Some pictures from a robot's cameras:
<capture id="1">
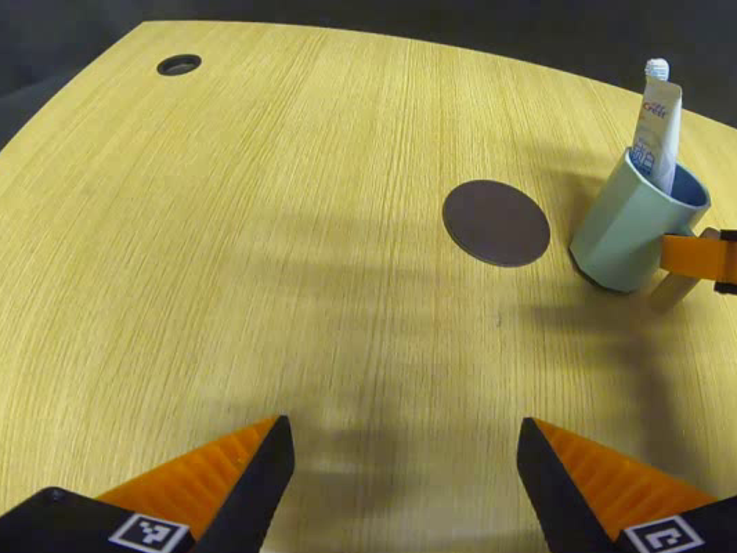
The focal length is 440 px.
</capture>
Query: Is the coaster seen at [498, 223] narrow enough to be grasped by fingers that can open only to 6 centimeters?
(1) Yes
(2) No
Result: (2)
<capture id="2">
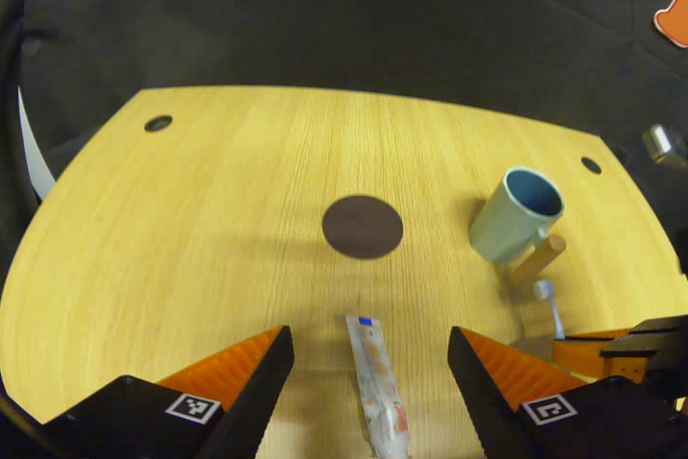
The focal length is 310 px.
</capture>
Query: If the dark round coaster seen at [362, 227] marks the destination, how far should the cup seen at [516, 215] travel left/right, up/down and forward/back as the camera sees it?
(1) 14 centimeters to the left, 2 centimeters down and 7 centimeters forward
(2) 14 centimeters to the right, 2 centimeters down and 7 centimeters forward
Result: (1)
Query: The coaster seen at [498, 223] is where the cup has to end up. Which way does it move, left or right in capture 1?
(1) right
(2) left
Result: (2)
